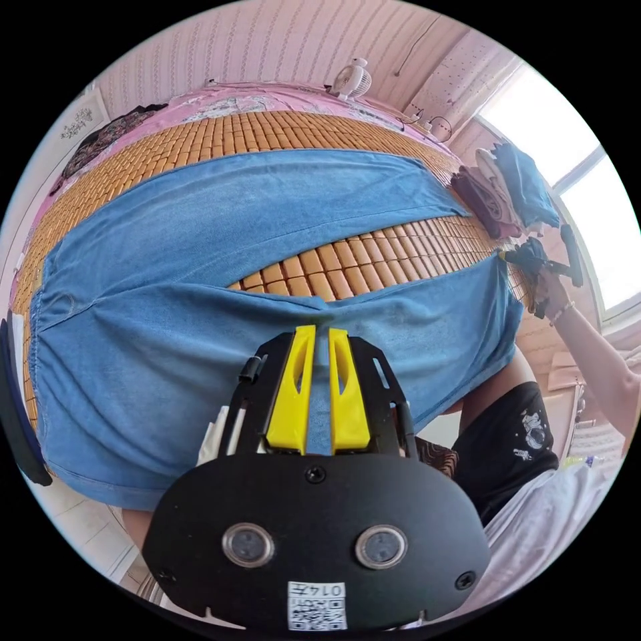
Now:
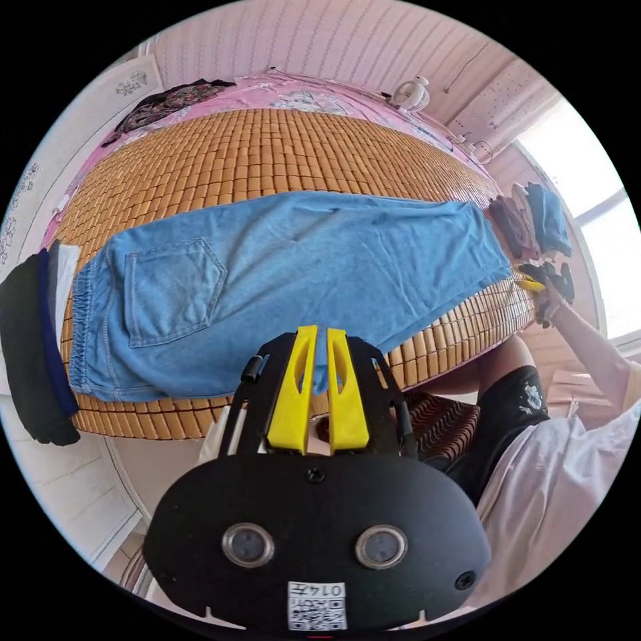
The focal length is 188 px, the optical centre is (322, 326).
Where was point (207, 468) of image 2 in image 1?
on the gripper
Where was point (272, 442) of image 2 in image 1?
on the gripper
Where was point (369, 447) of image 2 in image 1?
on the gripper
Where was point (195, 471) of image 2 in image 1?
on the gripper
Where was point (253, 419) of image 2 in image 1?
on the gripper
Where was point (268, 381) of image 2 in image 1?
on the gripper
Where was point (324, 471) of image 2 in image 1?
on the gripper
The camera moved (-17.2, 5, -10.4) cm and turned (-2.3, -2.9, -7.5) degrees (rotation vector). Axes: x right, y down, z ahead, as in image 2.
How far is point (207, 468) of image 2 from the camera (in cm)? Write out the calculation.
In image 1: it moves with the camera, so can't triangulate
Estimated depth ≈ 4.3 cm
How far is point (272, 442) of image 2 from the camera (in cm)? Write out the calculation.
In image 1: it moves with the camera, so can't triangulate
Estimated depth ≈ 5.9 cm
